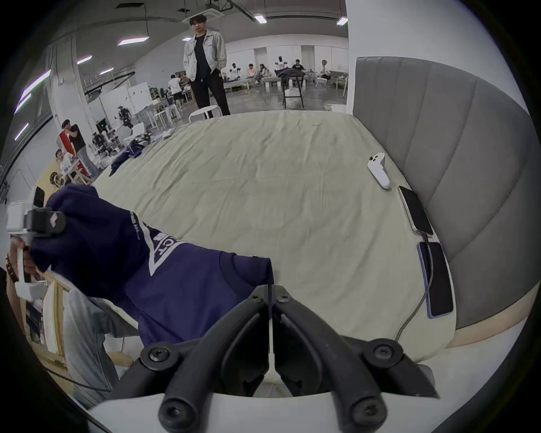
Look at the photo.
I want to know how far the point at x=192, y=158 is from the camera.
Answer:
Roughly 0.549 m.
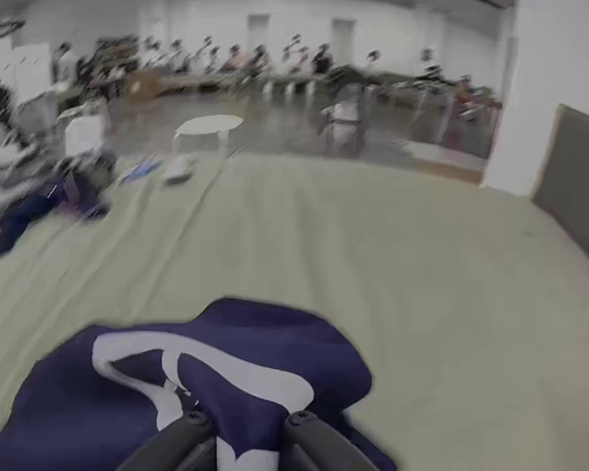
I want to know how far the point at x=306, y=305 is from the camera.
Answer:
Roughly 0.375 m.
